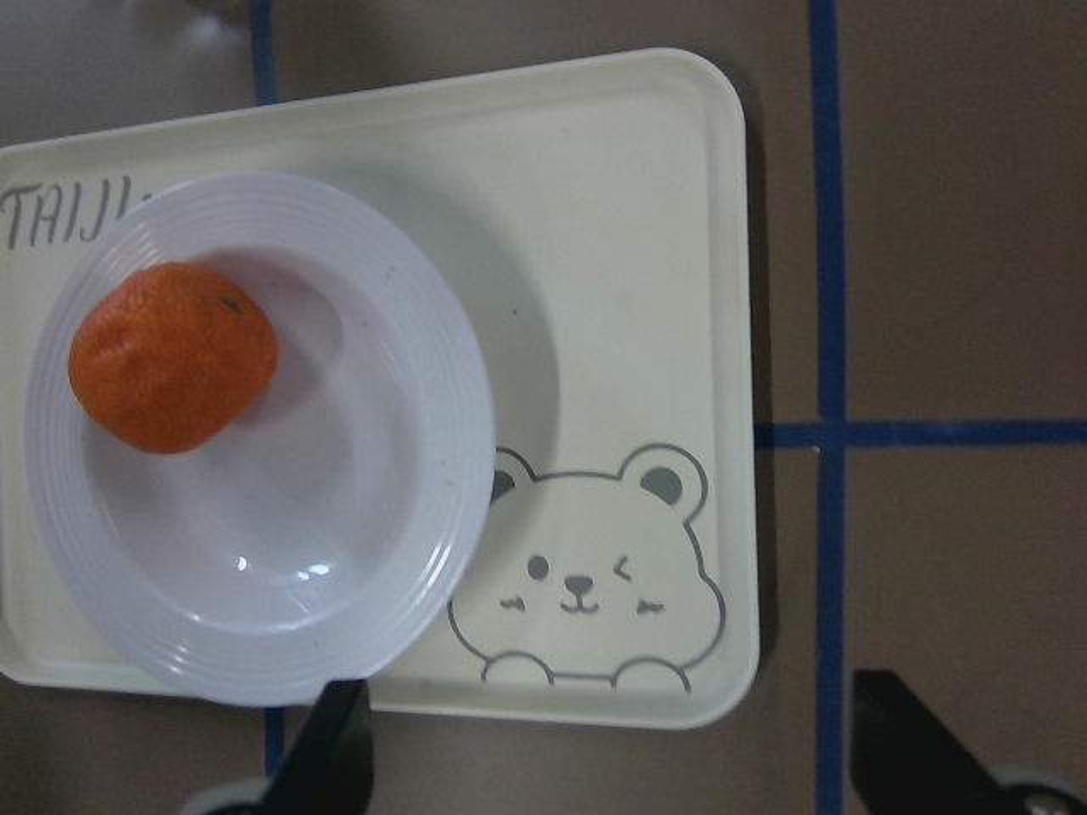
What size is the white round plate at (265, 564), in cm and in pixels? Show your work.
Actual size ~ 23.0 cm
Edges: (259, 174), (259, 705)
Size in the image = 705 - 174 = 531 px
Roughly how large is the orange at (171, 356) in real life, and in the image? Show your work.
Actual size ~ 7.5 cm
Edges: (103, 425), (239, 289)
Size in the image = sqrt((239 - 103)**2 + (425 - 289)**2) = 192 px
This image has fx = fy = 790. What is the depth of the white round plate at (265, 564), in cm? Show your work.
Depth = focal length * actual size / size in the image = 790 * 23.0 / 531 = 34.2 cm
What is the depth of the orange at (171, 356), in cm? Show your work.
Depth = focal length * actual size / size in the image = 790 * 7.5 / 192 = 30.9 cm
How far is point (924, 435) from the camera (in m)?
0.292
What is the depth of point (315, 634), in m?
0.354
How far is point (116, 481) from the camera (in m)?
0.373
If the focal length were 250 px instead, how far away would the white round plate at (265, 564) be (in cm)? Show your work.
Depth = focal length * actual size / size in the image = 250 * 23.0 / 531 = 10.8 cm
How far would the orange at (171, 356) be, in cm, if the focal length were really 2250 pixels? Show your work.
Depth = focal length * actual size / size in the image = 2250 * 7.5 / 192 = 87.9 cm
